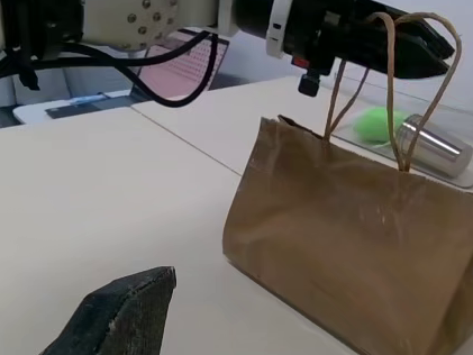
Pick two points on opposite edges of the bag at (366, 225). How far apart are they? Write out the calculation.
Physical size ≈ 12.4 cm
Opposite edges: (331, 332), (387, 166)
Apparent size = √((387 - 331)² + (332 - 166)²) = 175 px
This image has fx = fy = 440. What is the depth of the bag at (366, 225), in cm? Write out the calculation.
Distance from the camera = focal length · physical size / apparent size = 440 · 12.4 / 175 = 31.2 cm
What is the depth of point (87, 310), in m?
0.074
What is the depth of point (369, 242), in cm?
29.6
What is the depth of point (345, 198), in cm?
30.8
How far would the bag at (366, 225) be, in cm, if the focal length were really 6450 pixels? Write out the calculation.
Distance from the camera = focal length · physical size / apparent size = 6450 · 12.4 / 175 = 457.0 cm
